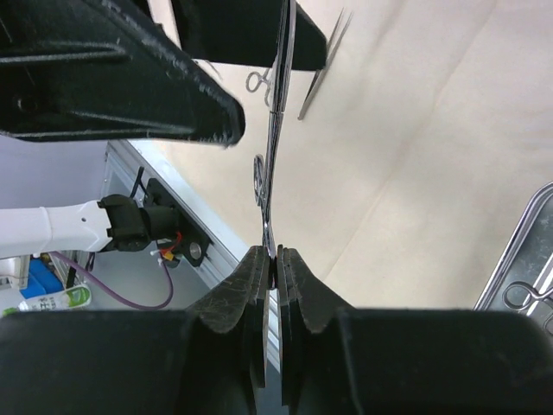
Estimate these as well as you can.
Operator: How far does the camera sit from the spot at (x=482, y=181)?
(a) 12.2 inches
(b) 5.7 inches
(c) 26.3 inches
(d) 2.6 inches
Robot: (a) 12.2 inches
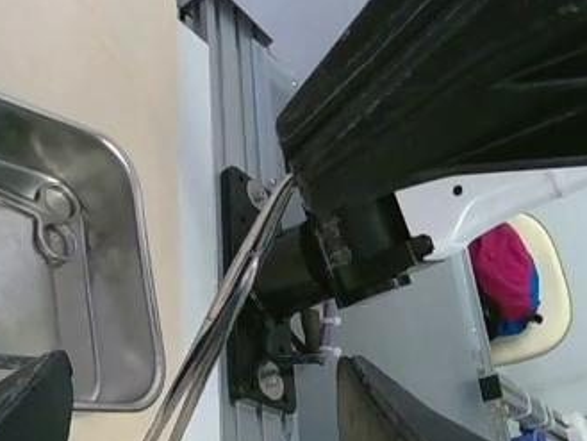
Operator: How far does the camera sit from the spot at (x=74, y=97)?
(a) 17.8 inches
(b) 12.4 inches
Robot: (a) 17.8 inches
